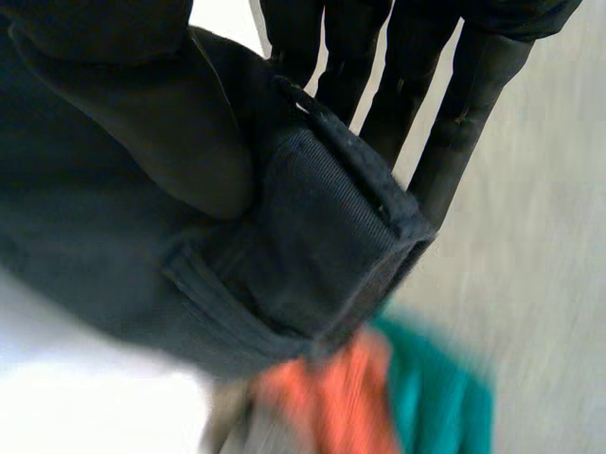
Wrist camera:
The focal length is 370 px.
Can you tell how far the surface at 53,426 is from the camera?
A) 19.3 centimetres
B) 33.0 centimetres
A

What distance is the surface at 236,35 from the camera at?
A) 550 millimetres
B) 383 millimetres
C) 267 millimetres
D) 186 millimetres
A

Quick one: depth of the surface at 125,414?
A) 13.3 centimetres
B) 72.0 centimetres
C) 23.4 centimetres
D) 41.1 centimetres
C

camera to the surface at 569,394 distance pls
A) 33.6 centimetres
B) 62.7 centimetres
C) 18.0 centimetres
B

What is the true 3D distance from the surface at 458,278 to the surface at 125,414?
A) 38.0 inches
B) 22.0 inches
B

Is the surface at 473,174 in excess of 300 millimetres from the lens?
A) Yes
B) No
A

